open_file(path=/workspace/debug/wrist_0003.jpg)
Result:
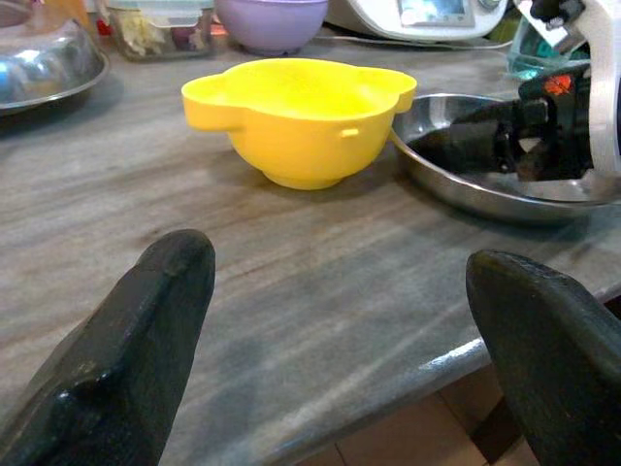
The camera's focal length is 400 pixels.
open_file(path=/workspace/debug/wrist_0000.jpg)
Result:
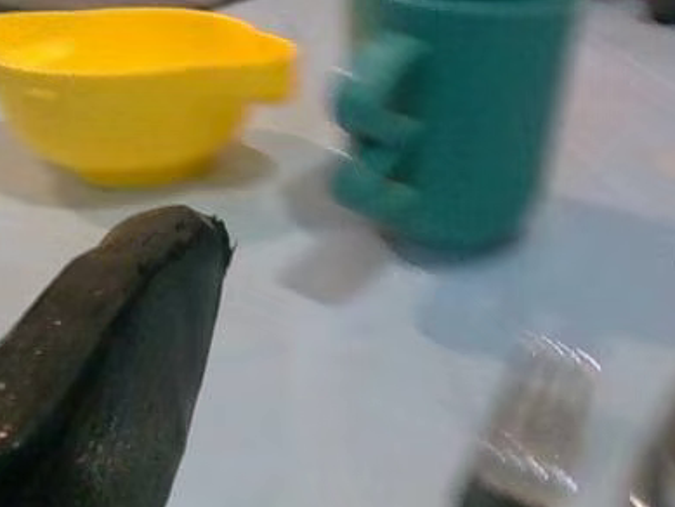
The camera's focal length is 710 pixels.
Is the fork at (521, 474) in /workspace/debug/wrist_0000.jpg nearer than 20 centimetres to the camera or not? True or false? True
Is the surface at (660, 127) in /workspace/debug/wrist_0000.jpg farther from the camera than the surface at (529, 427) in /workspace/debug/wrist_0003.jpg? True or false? True
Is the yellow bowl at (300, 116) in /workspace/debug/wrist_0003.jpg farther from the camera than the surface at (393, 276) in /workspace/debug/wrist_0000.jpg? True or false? False
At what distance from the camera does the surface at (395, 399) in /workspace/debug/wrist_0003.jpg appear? 14.8 centimetres
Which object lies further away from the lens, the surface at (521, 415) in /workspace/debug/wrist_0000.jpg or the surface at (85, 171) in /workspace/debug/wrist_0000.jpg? The surface at (85, 171) in /workspace/debug/wrist_0000.jpg
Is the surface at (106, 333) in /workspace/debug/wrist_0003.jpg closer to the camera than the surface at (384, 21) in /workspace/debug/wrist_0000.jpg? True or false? True
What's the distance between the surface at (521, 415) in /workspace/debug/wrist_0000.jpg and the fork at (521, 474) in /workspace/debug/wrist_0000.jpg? 2.1 centimetres
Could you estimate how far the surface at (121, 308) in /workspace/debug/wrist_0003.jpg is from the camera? 6.5 centimetres
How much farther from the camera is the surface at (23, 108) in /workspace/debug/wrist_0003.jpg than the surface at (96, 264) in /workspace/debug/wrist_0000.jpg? 18.6 centimetres
